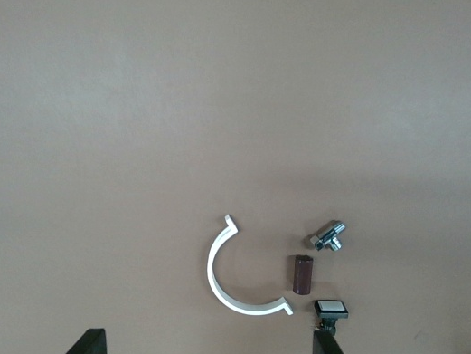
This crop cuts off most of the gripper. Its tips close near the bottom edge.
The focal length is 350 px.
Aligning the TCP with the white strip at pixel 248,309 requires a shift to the right.
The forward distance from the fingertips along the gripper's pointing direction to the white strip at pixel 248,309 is 0.421 m.
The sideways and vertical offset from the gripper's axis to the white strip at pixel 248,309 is 0.038 m right and 0.130 m down.
